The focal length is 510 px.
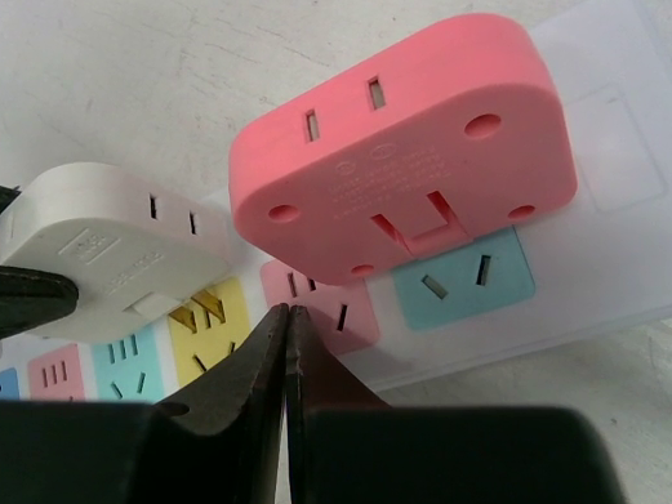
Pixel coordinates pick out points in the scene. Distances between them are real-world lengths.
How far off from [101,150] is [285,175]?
195 millimetres

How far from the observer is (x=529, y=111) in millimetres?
88

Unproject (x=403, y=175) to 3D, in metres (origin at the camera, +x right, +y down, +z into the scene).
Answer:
(0.013, -0.015, 0.098)

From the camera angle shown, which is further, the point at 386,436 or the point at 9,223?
the point at 9,223

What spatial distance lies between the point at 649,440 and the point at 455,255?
0.228 ft

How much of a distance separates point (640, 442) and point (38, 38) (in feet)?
1.14

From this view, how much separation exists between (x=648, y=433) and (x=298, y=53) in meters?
0.17

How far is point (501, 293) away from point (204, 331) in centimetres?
9.7

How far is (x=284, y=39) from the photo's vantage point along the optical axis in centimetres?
20.5

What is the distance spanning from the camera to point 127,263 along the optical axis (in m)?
0.13

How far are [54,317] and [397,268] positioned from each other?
9.6 centimetres

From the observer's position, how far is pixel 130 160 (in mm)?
239

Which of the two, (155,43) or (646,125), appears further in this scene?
(155,43)

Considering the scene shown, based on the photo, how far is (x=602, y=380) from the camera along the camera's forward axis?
0.14m

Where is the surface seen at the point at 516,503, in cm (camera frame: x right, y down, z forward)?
(1.1, 1.5, 3.0)

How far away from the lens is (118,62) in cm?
25.2

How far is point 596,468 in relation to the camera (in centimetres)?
3.3

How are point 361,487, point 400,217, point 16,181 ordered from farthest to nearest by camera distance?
point 16,181
point 400,217
point 361,487

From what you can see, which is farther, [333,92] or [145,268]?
[145,268]

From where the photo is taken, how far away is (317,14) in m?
0.20

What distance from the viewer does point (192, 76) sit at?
226 mm

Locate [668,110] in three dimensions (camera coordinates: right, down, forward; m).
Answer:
(0.080, -0.034, 0.125)

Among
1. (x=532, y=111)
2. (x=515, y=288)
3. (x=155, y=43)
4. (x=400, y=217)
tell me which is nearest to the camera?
(x=532, y=111)
